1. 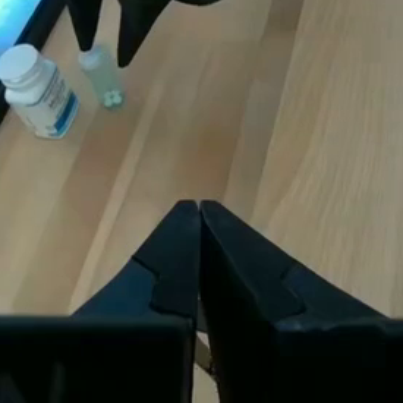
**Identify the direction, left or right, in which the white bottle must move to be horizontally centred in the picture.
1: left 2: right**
2

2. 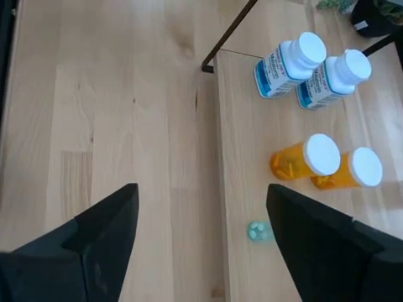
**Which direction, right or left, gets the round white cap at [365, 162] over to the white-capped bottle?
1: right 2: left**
2

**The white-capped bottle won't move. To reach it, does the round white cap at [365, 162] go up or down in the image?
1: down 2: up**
2

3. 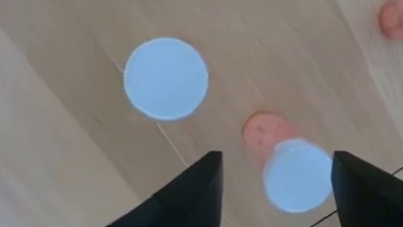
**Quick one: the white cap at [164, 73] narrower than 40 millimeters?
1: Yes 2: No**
1

